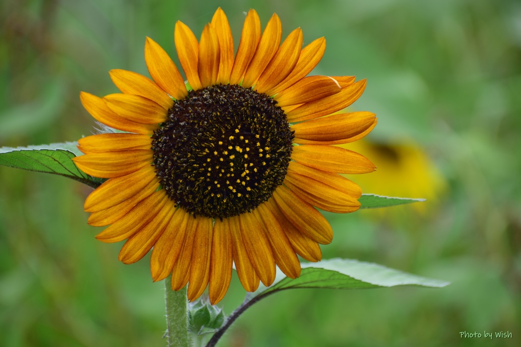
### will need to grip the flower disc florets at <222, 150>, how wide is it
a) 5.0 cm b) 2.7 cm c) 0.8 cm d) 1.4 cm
a) 5.0 cm

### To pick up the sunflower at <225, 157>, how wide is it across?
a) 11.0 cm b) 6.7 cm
a) 11.0 cm

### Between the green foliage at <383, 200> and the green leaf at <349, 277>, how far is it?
2.9 cm

